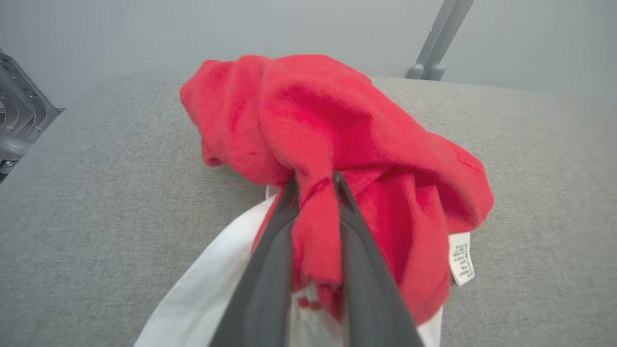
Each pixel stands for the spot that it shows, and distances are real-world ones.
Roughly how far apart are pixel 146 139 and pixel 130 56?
466mm

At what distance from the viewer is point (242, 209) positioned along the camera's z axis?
6.62 inches

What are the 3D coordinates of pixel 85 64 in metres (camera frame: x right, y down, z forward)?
(-0.518, -0.236, 0.524)

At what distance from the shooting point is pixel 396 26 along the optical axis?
518 mm

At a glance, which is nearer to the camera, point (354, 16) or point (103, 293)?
point (103, 293)

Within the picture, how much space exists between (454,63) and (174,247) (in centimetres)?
73.5

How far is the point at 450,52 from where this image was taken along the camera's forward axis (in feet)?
1.918

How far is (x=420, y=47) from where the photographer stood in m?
0.561

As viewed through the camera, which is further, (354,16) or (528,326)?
(354,16)

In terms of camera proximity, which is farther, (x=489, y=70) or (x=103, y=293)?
(x=489, y=70)

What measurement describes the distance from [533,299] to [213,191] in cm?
23.1

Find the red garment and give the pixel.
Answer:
(338, 125)

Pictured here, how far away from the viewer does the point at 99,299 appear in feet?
0.423

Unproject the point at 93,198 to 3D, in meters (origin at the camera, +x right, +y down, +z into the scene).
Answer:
(-0.158, 0.024, 0.168)

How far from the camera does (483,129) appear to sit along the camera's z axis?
252 mm

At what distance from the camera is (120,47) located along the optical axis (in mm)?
502

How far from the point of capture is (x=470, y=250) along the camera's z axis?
6.40 inches

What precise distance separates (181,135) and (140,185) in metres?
0.056
